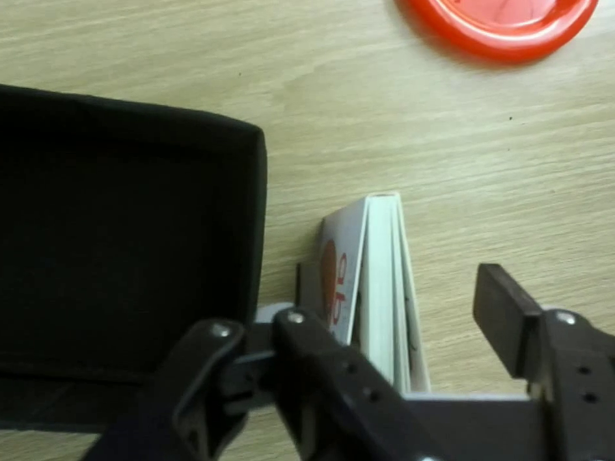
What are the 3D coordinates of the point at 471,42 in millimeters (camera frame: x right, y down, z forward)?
(100, -115, 289)

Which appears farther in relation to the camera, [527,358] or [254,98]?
[254,98]

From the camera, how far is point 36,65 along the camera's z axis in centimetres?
26.8

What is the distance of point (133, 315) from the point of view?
0.265m

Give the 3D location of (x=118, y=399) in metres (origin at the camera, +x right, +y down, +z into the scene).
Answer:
(-0.092, 0.082, 0.233)

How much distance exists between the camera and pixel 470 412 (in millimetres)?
91

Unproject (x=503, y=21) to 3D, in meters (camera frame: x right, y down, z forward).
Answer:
(0.124, -0.132, 0.300)

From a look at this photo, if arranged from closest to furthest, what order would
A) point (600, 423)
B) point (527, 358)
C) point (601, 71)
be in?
point (600, 423)
point (527, 358)
point (601, 71)

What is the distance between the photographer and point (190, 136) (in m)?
0.233

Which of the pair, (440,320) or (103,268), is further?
(440,320)

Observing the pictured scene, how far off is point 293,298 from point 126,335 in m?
0.094

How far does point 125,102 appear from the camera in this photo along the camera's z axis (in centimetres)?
20.5

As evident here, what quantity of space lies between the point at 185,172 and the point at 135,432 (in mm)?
203

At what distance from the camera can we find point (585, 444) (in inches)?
2.85

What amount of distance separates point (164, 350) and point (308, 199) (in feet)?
0.385

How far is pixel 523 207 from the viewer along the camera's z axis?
0.976 feet

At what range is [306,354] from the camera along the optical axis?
102 mm

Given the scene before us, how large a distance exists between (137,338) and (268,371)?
6.76 inches

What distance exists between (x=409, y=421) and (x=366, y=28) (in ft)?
0.870

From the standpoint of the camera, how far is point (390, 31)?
293 millimetres

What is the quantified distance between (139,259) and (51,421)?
0.307 feet

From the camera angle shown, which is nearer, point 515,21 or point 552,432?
point 552,432

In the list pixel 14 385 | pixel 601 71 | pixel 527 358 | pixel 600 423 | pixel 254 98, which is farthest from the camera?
pixel 601 71
